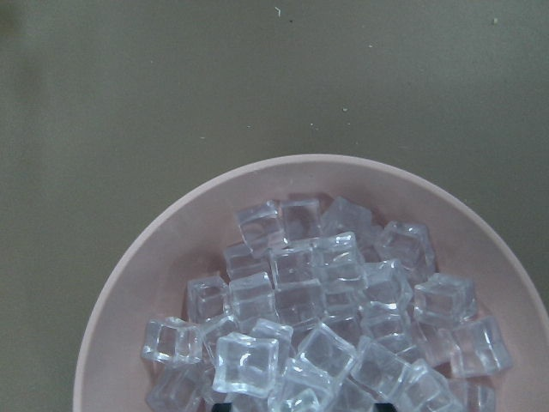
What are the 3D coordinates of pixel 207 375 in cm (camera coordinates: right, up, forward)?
(-3.6, -8.9, 21.2)

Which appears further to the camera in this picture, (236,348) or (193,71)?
(193,71)

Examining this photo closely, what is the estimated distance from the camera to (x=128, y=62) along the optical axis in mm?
278

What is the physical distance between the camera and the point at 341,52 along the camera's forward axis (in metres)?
0.281

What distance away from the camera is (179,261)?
0.683 ft

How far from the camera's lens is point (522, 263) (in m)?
0.267

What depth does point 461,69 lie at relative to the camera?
0.922 ft

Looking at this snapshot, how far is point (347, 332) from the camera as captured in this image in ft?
0.668

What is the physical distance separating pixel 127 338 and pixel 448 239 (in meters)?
0.162

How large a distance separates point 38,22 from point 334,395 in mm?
308

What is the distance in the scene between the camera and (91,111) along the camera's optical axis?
0.274 meters

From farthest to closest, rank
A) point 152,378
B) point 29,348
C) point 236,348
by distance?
1. point 29,348
2. point 152,378
3. point 236,348

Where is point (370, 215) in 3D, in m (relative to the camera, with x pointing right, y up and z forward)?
(0.050, -0.004, 0.210)

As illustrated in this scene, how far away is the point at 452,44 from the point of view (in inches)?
11.14

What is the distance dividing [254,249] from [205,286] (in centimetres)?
3.7

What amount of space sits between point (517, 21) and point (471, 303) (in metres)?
0.216

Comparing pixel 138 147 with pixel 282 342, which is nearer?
pixel 282 342

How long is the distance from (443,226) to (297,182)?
0.073m

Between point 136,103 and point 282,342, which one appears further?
point 136,103

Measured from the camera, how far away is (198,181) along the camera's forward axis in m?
0.270

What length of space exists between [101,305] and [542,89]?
1.019 ft

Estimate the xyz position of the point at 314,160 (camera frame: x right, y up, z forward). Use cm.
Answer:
(1.7, 2.0, 17.2)

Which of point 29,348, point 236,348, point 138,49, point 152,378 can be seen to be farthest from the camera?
point 138,49
